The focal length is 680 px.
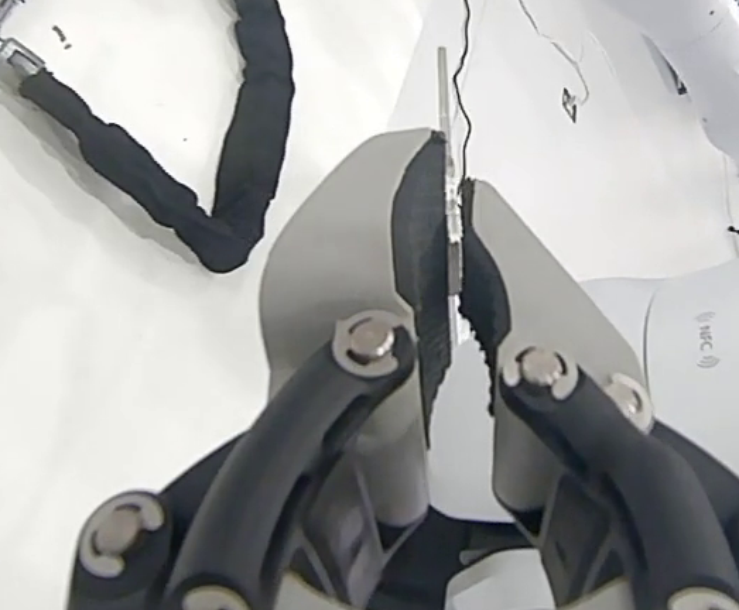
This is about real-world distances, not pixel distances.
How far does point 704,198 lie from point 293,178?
4.72 meters

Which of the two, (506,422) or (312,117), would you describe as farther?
(312,117)

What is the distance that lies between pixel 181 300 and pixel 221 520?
0.29 m

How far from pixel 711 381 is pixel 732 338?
0.094 ft

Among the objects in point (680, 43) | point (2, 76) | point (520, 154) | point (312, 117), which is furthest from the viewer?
point (520, 154)

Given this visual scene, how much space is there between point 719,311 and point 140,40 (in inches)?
14.50

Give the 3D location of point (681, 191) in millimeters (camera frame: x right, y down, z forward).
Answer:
(1958, -692, 4000)

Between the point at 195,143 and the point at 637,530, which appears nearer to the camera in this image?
the point at 637,530

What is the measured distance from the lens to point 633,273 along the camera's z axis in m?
2.91

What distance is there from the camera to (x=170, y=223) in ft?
1.08

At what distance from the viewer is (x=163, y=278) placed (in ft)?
1.14

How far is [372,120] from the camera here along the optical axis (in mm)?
510

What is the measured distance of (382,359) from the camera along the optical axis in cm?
9.2

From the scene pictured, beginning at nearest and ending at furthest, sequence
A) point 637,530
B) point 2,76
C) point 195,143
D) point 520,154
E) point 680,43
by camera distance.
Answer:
1. point 637,530
2. point 2,76
3. point 195,143
4. point 680,43
5. point 520,154

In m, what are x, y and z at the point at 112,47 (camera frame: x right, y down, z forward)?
(-0.131, -0.130, 0.344)

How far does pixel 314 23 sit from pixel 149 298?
0.25 m

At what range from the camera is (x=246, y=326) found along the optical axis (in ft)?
1.25

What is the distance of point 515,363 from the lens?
3.64 inches

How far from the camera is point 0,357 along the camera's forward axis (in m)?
0.28

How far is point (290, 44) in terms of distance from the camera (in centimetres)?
45.3

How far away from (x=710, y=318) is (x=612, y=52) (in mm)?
3574

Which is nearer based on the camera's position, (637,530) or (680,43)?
(637,530)

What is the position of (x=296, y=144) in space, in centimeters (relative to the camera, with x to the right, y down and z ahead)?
(-4.8, -10.4, 44.0)
